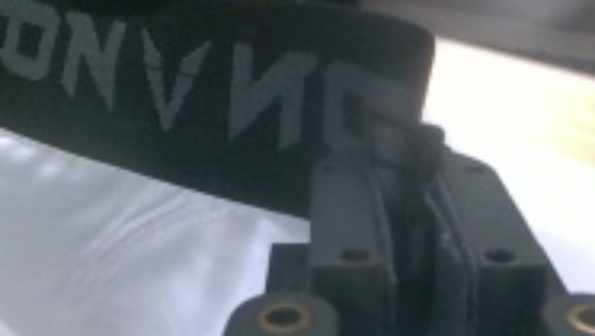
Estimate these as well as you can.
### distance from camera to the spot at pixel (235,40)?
about 0.113 m

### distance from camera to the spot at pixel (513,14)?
about 1.723 m

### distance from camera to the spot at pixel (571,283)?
about 0.286 m

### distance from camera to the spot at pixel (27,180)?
about 0.167 m

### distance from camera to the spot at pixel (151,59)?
about 0.125 m

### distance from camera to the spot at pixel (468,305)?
about 0.076 m

